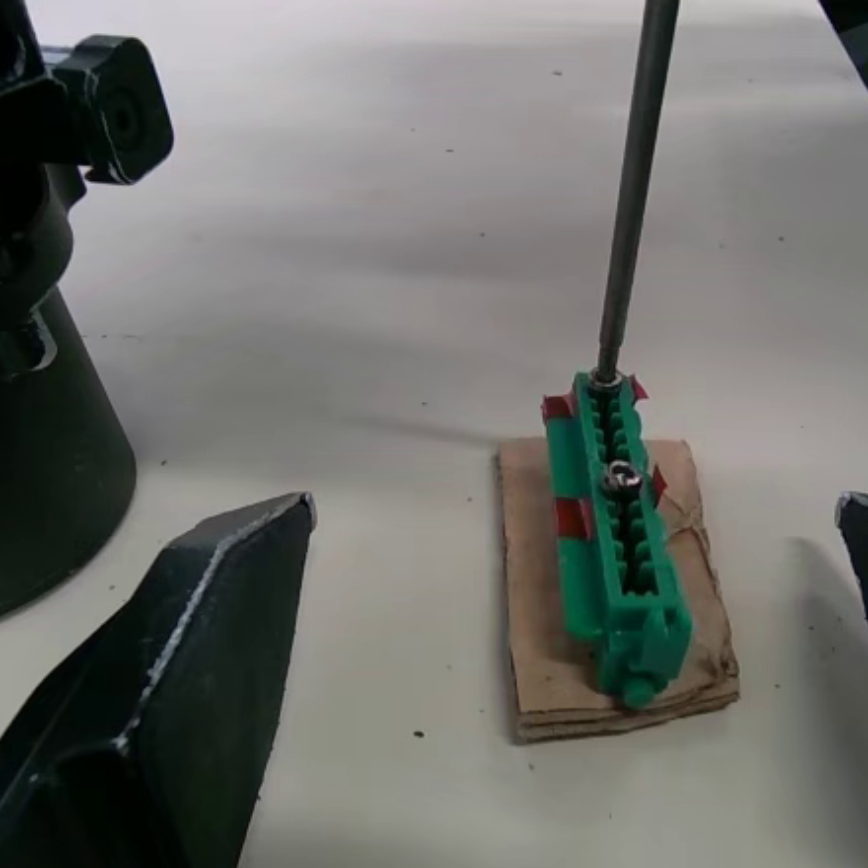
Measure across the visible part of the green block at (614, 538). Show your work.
Real size ≈ 1.3 cm
Opposite edges: (559, 552), (663, 527)
Size in the image = sqrt((663 - 559)^2 + (552 - 527)^2) = 107 px
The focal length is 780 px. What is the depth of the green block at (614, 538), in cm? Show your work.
Depth = focal length * real size / size in the image = 780 * 1.3 / 107 = 9.5 cm
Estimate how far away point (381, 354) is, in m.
0.14
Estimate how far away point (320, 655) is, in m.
0.10
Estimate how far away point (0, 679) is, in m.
0.10
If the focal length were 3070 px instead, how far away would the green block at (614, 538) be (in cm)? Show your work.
Depth = focal length * real size / size in the image = 3070 * 1.3 / 107 = 37.3 cm
